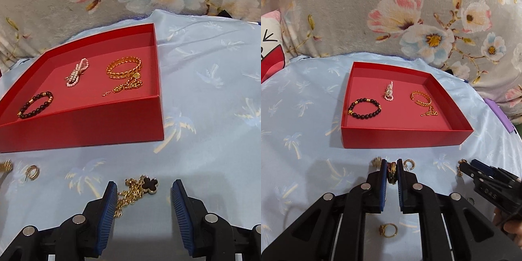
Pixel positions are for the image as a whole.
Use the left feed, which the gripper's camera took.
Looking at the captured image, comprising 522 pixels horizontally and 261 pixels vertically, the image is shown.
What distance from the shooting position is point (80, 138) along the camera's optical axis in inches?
6.38

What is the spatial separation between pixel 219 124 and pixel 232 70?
0.391 ft

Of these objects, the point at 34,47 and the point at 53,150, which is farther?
the point at 34,47

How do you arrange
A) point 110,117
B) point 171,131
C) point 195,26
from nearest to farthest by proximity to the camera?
point 110,117
point 171,131
point 195,26

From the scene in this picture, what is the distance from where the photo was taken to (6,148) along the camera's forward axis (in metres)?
0.192

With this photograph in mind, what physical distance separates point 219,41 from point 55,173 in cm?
32.5

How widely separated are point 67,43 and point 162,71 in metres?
0.220

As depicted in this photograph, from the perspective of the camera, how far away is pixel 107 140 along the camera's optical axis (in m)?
0.161

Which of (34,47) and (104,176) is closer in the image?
(104,176)

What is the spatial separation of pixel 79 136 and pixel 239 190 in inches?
5.80

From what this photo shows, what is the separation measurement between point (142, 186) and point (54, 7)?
52.8cm

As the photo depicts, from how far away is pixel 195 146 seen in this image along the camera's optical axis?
143 mm

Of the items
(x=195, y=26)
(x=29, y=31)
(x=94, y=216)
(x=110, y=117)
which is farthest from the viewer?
(x=29, y=31)

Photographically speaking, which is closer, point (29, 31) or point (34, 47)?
point (29, 31)

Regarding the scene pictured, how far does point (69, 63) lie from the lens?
348 millimetres

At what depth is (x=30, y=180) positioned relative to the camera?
15.8 centimetres

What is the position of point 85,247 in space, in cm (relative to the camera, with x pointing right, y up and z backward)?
(-2.0, -4.8, -5.9)

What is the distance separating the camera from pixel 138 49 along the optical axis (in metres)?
0.308

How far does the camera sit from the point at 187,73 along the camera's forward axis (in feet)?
0.725

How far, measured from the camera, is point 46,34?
449 mm

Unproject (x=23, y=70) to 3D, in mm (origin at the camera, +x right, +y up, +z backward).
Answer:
(-311, 176, -408)

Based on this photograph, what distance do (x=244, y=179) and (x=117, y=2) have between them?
48.0 centimetres

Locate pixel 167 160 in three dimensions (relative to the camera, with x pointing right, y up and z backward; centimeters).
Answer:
(3.1, -2.5, -14.0)
